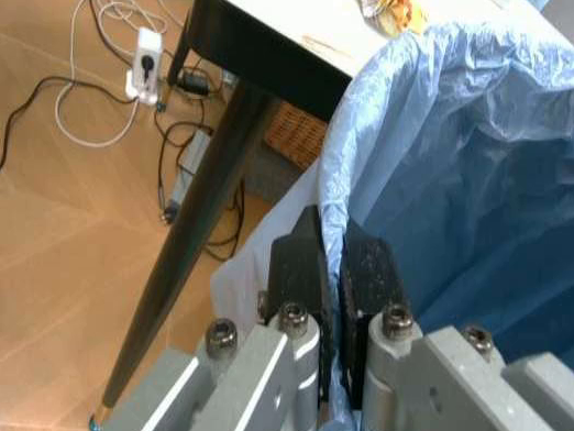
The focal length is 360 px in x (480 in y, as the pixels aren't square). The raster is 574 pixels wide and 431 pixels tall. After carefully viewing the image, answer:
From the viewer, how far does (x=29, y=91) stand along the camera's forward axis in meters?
1.016

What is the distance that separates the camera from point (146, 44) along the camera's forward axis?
1105 mm

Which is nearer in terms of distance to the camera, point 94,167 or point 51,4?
point 94,167

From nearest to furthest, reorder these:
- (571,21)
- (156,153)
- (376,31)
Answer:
(376,31) < (156,153) < (571,21)

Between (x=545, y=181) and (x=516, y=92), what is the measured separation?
0.156 ft

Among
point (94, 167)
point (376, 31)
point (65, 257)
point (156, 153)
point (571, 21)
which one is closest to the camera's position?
point (376, 31)

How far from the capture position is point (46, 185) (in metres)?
0.925

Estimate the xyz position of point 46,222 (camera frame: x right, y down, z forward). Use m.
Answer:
(-0.591, 0.014, 0.884)

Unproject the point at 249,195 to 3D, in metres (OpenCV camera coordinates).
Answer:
(-0.130, -0.052, 1.255)

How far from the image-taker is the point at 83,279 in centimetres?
86.5

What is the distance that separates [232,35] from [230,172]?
161 millimetres

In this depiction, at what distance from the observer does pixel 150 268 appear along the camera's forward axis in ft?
3.153

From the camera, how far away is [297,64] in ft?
0.891

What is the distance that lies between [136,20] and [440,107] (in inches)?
56.85

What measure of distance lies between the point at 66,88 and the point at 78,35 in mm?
194

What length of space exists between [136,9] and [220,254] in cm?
83.9

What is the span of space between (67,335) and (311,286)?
2.888ft

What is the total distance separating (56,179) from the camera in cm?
94.4

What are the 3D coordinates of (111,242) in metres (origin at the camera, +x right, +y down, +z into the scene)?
(-0.461, 0.054, 0.943)

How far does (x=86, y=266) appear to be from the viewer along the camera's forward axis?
34.77 inches

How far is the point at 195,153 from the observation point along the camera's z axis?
1154 mm

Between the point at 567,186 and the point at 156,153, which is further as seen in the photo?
the point at 156,153

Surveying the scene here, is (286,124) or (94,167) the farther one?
(286,124)
